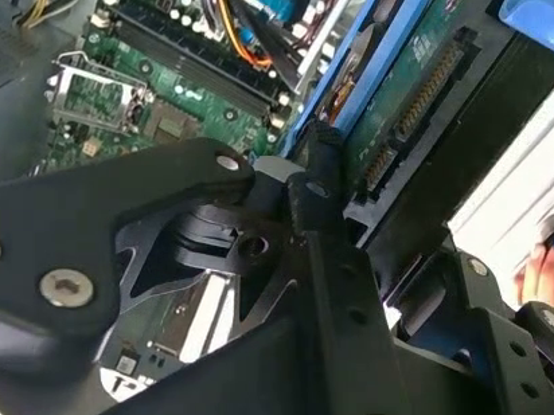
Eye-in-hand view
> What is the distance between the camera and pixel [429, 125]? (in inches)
4.5 in.
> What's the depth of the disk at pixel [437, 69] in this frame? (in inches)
4.4 in.
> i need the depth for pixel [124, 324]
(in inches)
17.3 in.
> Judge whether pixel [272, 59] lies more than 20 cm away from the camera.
Yes.
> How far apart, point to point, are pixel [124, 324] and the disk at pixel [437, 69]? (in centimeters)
38.3 cm.
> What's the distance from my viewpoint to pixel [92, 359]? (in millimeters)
70 mm.
